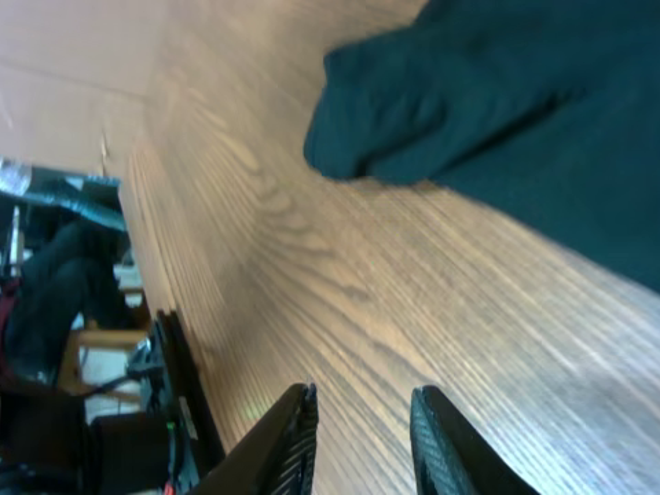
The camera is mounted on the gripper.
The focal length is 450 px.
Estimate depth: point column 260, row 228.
Approx. 0.379 m
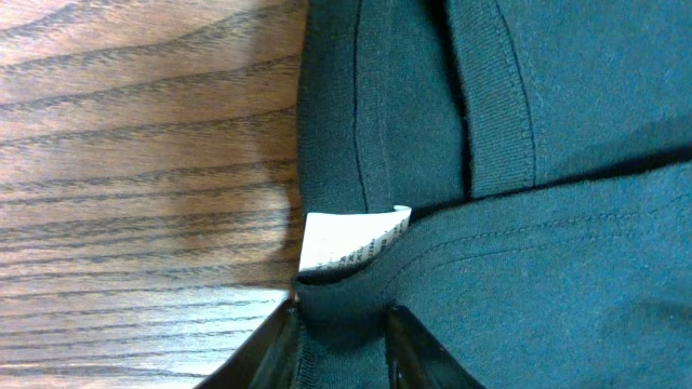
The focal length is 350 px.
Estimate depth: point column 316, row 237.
Approx. 0.090 m
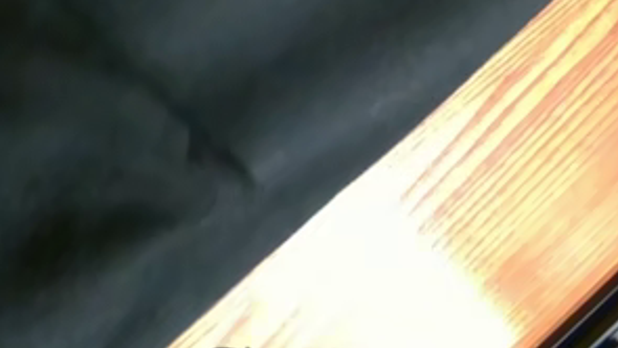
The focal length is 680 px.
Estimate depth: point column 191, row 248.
Approx. 0.165 m
